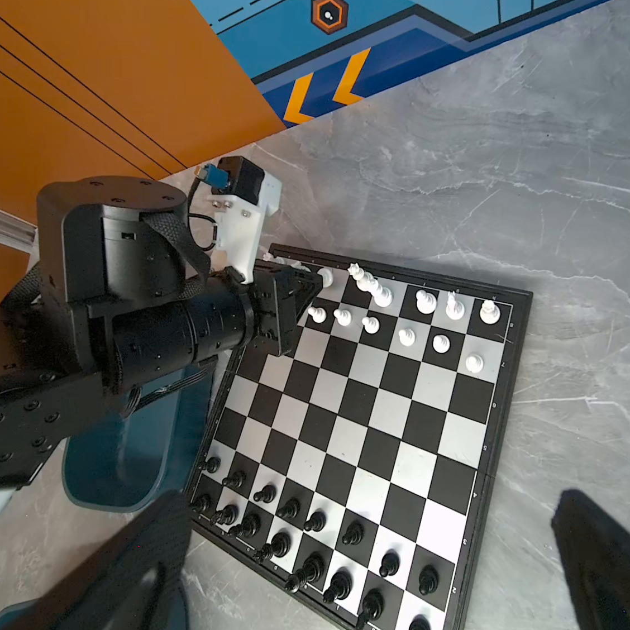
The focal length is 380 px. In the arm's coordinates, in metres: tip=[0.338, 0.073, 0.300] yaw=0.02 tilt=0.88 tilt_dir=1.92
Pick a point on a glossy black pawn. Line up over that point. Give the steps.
Glossy black pawn: at (388, 568)
Where the gripper would land: (478, 458)
Error right in the picture: about -0.083 m
Error up in the picture: about -0.081 m
Picture right, in the arm's axes = (cos(yaw), sin(yaw)) = (cos(0.02), sin(0.02)) = (1.000, 0.020)
Picture up, in the arm's axes = (-sin(yaw), cos(yaw)) = (-0.020, 1.000)
Move = error right * picture right + error up * picture up = -0.083 * (1.000, 0.020) + (-0.081) * (-0.020, 1.000) = (-0.081, -0.083) m
Target = tip + move = (0.338, 0.073) + (-0.081, -0.083) = (0.257, -0.010) m
Distance to move = sqrt((-0.081)^2 + (-0.083)^2) = 0.116 m
Lined up before moving (within 0.02 m)? 0.116 >= 0.02, so no
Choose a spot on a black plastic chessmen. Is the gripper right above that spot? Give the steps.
Black plastic chessmen: at (429, 576)
Where the gripper would land: (478, 458)
Error right in the picture: about -0.049 m
Error up in the picture: about -0.085 m
Picture right, in the arm's axes = (cos(yaw), sin(yaw)) = (cos(0.02), sin(0.02)) = (1.000, 0.020)
Picture up, in the arm's axes = (-sin(yaw), cos(yaw)) = (-0.020, 1.000)
Move = error right * picture right + error up * picture up = -0.049 * (1.000, 0.020) + (-0.085) * (-0.020, 1.000) = (-0.047, -0.086) m
Target = tip + move = (0.338, 0.073) + (-0.047, -0.086) = (0.291, -0.013) m
Distance to move = sqrt((-0.047)^2 + (-0.086)^2) = 0.098 m
Lined up (within 0.02 m)? 0.098 >= 0.02, so no
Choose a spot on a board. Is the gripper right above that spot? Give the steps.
Board: at (366, 422)
Where the gripper would land: (478, 458)
Error right in the picture: about -0.106 m
Error up in the picture: about 0.030 m
Picture right, in the arm's axes = (cos(yaw), sin(yaw)) = (cos(0.02), sin(0.02)) = (1.000, 0.020)
Picture up, in the arm's axes = (-sin(yaw), cos(yaw)) = (-0.020, 1.000)
Move = error right * picture right + error up * picture up = -0.106 * (1.000, 0.020) + 0.030 * (-0.020, 1.000) = (-0.107, 0.028) m
Target = tip + move = (0.338, 0.073) + (-0.107, 0.028) = (0.231, 0.101) m
Distance to move = sqrt((-0.107)^2 + 0.028^2) = 0.111 m
Lined up (within 0.02 m)? 0.111 >= 0.02, so no
